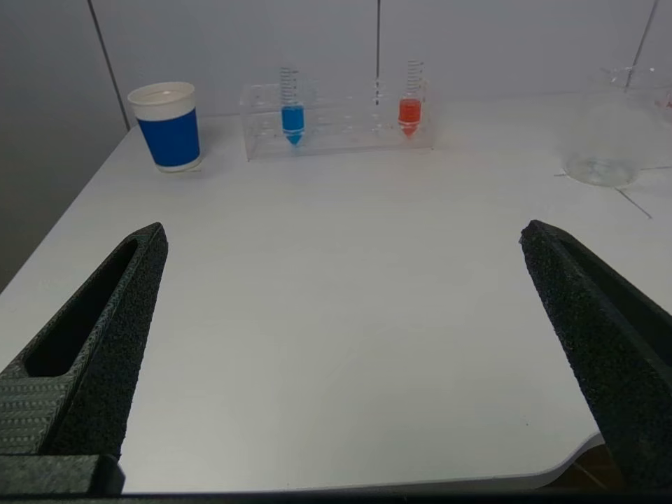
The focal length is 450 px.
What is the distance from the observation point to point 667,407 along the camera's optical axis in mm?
71

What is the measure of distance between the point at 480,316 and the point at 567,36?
0.549 meters

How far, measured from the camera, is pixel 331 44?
0.665m

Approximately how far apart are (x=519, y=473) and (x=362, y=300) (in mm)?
160

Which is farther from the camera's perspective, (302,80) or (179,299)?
(302,80)

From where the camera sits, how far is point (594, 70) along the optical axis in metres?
0.713

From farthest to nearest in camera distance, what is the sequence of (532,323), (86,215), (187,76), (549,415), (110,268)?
(187,76) > (86,215) > (532,323) > (549,415) > (110,268)

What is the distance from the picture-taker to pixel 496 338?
1.070ft

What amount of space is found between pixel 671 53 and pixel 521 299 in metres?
0.608

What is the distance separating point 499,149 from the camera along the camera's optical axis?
570 mm

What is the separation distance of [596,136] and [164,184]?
54.3 cm

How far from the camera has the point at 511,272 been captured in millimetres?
383

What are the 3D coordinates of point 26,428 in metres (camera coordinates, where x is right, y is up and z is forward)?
(-0.045, -0.025, 0.063)

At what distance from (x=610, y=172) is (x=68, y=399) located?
0.568 meters

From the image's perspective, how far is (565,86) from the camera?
0.726m

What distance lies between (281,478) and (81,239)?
33.1cm

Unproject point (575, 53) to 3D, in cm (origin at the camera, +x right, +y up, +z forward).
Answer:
(36.2, 30.1, 69.5)

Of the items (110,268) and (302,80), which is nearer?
(110,268)

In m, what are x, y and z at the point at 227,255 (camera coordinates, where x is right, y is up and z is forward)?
(-0.101, -0.003, 0.415)

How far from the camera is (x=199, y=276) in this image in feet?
1.291

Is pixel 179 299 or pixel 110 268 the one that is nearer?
pixel 110 268

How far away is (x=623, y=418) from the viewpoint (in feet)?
0.268

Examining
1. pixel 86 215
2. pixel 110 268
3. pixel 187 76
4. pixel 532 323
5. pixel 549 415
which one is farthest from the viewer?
pixel 187 76
